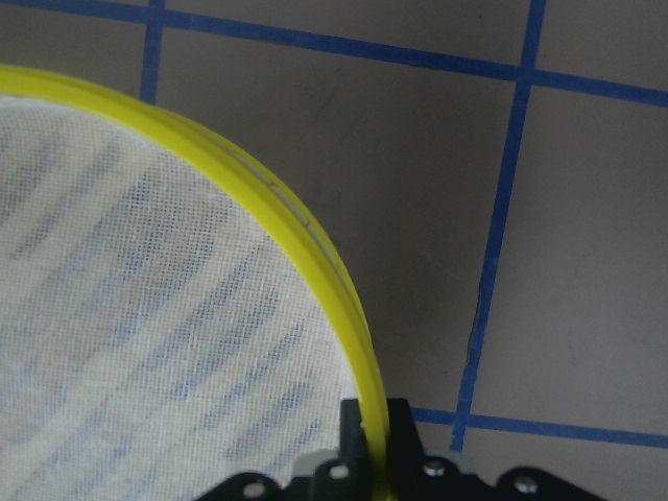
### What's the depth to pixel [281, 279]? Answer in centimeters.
16

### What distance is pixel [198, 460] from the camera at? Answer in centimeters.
17

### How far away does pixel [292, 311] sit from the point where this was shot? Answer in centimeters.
16

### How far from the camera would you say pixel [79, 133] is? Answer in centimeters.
16

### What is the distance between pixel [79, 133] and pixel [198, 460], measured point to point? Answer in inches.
5

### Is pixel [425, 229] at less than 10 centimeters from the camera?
No.

